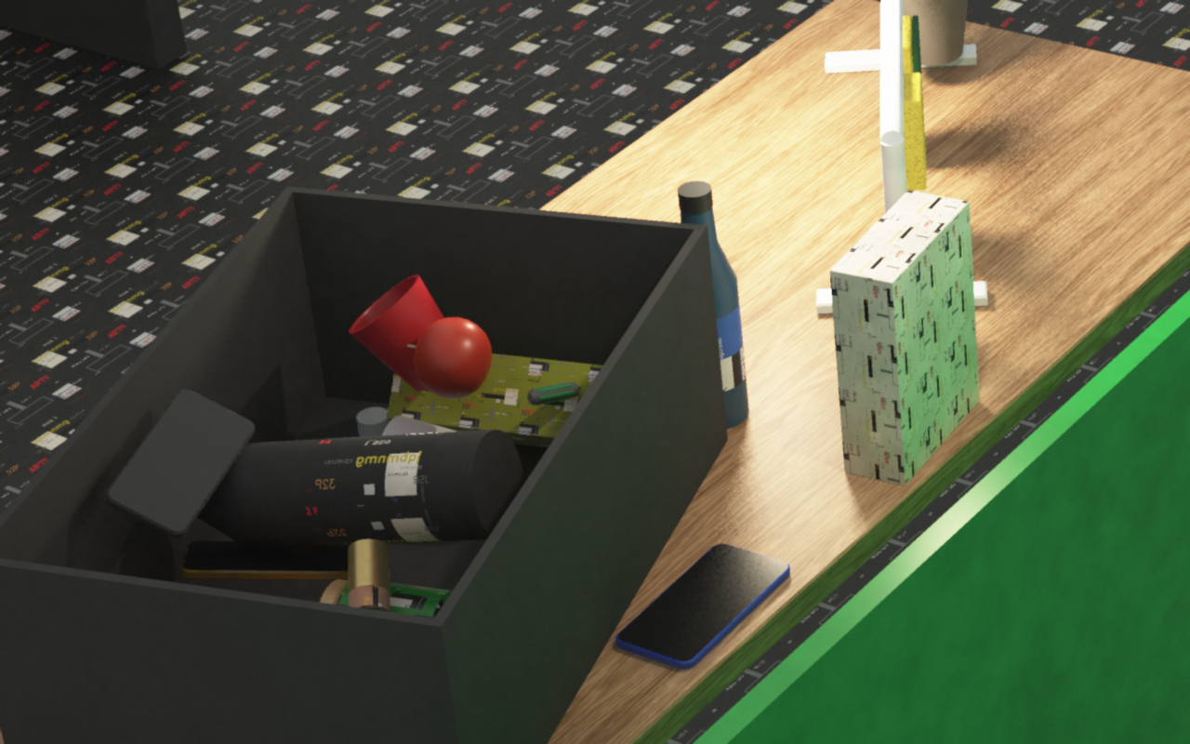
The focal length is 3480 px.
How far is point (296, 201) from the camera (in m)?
3.118
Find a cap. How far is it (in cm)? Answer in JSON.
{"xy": [372, 421], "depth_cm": 314.6}
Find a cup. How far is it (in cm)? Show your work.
Location: (398, 326)
Opposite edges: (384, 362), (435, 303)
Span in the image = sqrt((435 - 384)^2 + (362 - 303)^2) = 78 px
True span: about 6.7 cm
Distance from the camera = focal length * true span / span in the image = 3480 * 6.7 / 78 = 298.9 cm
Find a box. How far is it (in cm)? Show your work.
Location: (905, 337)
Opposite edges: (897, 200), (911, 478)
Span in the image = sqrt((911 - 897)^2 + (478 - 200)^2) = 278 px
True span: about 24.1 cm
Distance from the camera = focal length * true span / span in the image = 3480 * 24.1 / 278 = 301.7 cm
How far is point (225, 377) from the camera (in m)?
3.027
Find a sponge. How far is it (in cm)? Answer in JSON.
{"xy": [914, 132], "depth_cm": 328.6}
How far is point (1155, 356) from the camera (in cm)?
269.2
